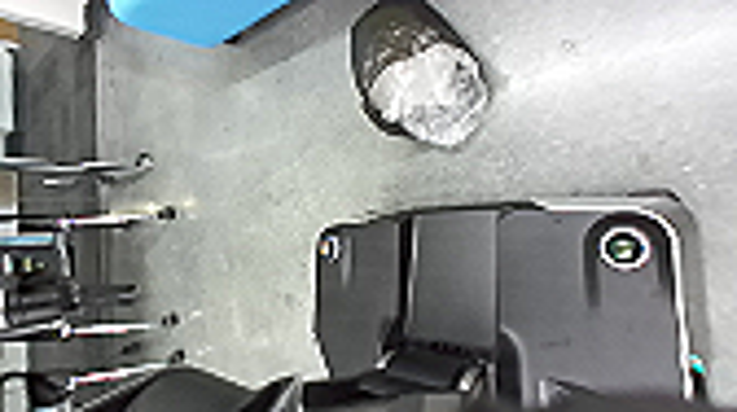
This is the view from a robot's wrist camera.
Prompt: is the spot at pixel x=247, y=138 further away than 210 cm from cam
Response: no

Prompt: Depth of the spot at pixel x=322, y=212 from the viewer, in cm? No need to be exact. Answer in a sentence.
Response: From where the picture was taken, the spot at pixel x=322, y=212 is about 126 cm away.

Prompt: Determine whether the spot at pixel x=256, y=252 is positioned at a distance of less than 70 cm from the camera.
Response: no

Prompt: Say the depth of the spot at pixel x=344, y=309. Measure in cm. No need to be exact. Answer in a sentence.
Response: The spot at pixel x=344, y=309 appears at a camera distance of 82 cm.

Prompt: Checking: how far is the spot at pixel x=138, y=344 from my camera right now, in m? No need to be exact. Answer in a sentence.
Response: From the lens, the spot at pixel x=138, y=344 is about 2.13 m away.

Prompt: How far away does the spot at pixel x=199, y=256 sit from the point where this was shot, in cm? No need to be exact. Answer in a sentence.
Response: From the lens, the spot at pixel x=199, y=256 is about 173 cm away.

